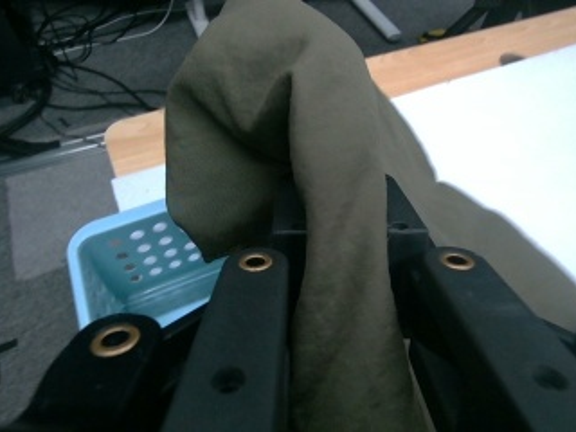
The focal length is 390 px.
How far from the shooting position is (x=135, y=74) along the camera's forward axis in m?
1.513

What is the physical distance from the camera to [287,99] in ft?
0.319

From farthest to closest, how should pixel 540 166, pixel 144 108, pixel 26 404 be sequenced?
1. pixel 144 108
2. pixel 26 404
3. pixel 540 166

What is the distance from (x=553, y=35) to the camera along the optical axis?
58.6cm

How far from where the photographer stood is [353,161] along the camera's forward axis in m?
0.086

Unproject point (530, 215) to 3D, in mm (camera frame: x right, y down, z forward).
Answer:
(240, -1, 374)

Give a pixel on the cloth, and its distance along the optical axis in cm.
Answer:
[330,224], 8.2 cm

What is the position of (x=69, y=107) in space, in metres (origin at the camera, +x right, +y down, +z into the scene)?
(-0.765, -0.382, 1.400)

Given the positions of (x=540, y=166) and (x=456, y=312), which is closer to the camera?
(x=456, y=312)

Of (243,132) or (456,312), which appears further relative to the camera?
(243,132)

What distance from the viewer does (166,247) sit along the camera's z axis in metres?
0.284

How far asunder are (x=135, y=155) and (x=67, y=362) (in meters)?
0.388

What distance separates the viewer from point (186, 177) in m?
0.125

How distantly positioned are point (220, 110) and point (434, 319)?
0.247 ft

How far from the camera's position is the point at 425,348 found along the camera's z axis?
0.076 metres

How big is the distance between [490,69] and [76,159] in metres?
1.228

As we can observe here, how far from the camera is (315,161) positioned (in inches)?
3.39

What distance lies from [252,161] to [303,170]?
3.6 cm
